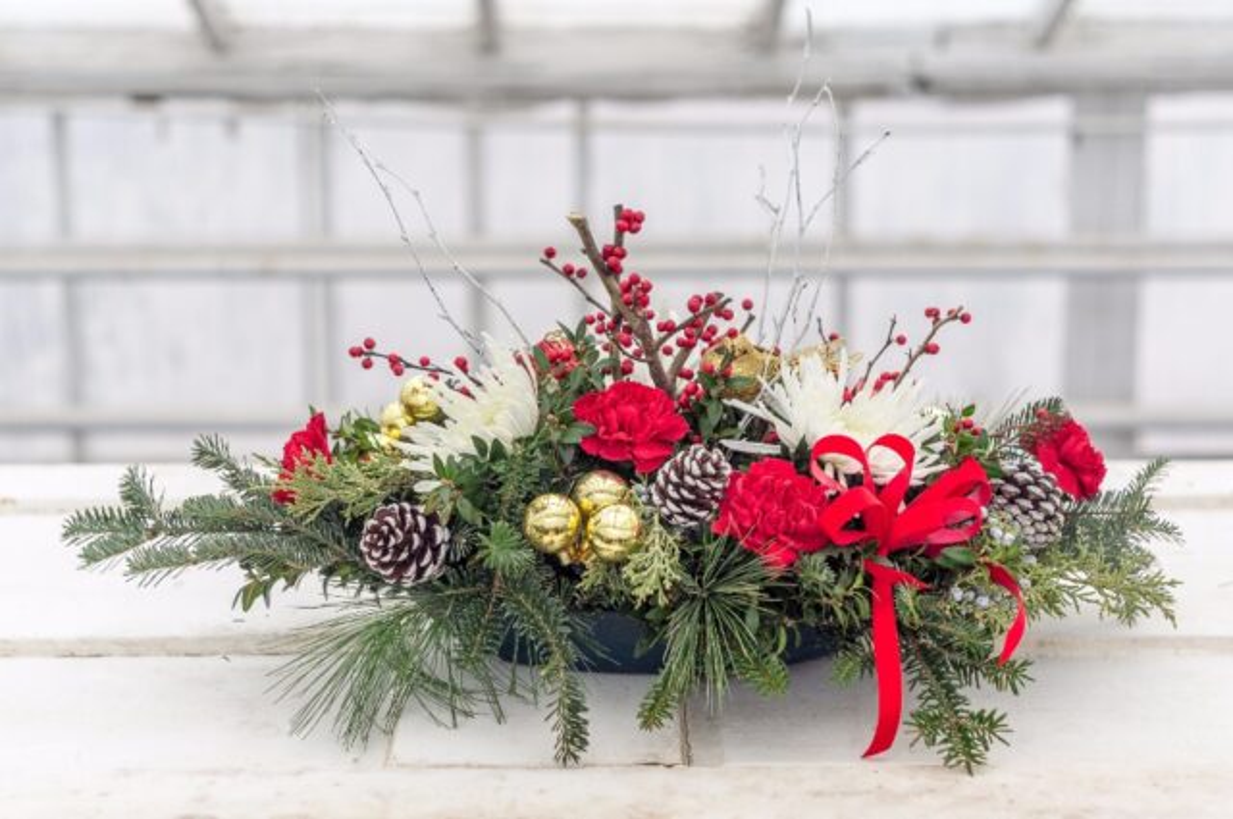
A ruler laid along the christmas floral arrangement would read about 0.7 metres.
